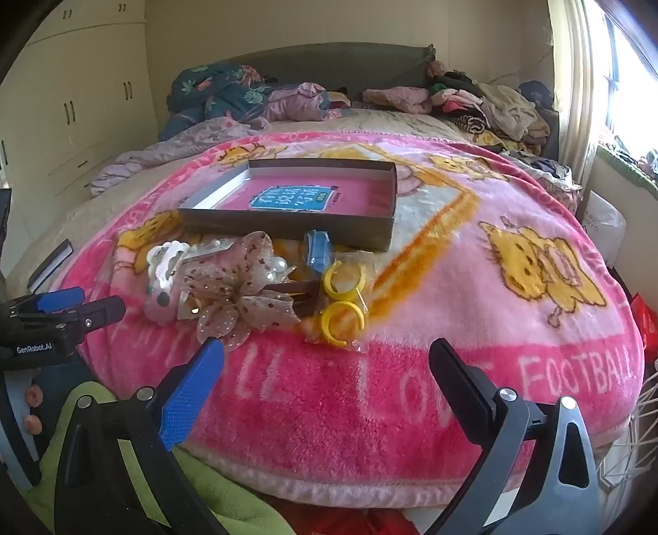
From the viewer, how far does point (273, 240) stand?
12.05 inches

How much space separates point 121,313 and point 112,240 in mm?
362

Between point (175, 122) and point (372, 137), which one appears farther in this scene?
point (175, 122)

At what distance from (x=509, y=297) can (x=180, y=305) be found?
35.8 centimetres

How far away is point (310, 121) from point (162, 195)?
0.982 meters

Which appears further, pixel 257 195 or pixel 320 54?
pixel 320 54

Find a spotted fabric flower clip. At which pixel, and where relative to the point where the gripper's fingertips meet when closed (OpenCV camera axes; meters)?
(238,294), offset (-0.078, -0.016, 0.080)

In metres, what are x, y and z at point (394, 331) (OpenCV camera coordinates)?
(0.059, 0.053, 0.210)

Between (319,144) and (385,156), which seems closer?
(385,156)

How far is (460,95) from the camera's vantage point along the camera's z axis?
3.912 ft

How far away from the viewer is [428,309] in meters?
0.223

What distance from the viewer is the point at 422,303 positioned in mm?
229

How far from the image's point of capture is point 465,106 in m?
1.206

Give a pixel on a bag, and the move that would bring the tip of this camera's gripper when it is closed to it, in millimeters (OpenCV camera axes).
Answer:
(344,302), offset (13, -11, 78)

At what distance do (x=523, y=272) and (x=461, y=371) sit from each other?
0.260 m

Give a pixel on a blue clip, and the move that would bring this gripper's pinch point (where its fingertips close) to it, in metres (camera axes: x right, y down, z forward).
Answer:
(319, 247), offset (-0.008, -0.060, 0.123)

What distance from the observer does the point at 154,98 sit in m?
1.882

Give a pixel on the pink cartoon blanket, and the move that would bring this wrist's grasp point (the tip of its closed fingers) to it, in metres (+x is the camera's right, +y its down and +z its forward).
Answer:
(472,328), offset (0.133, 0.016, 0.071)

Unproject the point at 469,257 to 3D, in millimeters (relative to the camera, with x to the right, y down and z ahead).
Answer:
(169, -15, 264)

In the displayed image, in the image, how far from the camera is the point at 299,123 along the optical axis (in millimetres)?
1145

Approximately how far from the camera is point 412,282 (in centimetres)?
24.7

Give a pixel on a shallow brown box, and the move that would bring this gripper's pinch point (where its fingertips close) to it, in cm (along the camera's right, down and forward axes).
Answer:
(287,228), offset (-4.7, -8.6, 16.4)

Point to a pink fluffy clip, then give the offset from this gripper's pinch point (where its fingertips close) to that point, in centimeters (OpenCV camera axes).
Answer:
(163, 298), offset (-16.5, -0.9, 8.5)
